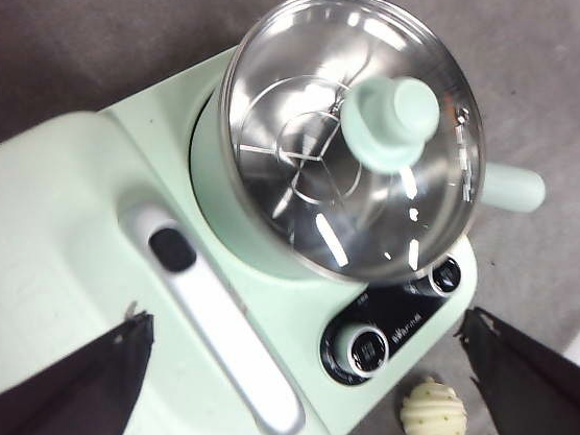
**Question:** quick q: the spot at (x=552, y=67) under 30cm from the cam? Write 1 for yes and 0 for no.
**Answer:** 0

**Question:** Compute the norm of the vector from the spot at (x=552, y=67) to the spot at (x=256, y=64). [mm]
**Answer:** 427

